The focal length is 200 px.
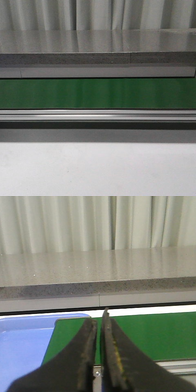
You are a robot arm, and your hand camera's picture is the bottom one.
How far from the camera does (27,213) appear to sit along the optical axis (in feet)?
3.504

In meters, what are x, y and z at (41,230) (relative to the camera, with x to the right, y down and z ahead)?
(-0.320, -0.359, 1.120)

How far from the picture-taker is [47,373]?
6.5 cm

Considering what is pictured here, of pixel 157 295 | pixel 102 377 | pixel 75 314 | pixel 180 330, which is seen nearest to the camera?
pixel 102 377

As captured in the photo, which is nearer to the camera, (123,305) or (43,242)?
(123,305)

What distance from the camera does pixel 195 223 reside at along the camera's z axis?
112.5 cm

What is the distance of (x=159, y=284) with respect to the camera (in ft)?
2.021

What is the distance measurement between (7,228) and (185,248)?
978 mm

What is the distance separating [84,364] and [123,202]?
114.0 cm

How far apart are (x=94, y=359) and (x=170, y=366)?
250 millimetres

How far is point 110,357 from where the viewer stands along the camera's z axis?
0.081 m

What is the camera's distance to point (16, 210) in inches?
42.06

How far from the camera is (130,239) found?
116.6 cm

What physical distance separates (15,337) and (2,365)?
10.2 centimetres

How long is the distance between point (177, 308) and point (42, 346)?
0.405 m

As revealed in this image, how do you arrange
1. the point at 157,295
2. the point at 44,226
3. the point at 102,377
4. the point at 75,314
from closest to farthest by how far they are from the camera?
the point at 102,377, the point at 75,314, the point at 157,295, the point at 44,226

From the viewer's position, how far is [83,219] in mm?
1084

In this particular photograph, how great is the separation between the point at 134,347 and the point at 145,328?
322 millimetres

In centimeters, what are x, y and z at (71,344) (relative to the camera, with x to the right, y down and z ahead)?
(-1.1, 2.2, 8.7)

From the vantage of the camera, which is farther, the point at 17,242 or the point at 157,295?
the point at 17,242

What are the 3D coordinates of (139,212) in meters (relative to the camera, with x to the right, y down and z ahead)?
(0.229, -0.451, 1.088)

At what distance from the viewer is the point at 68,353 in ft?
0.259

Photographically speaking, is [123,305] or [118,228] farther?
[118,228]
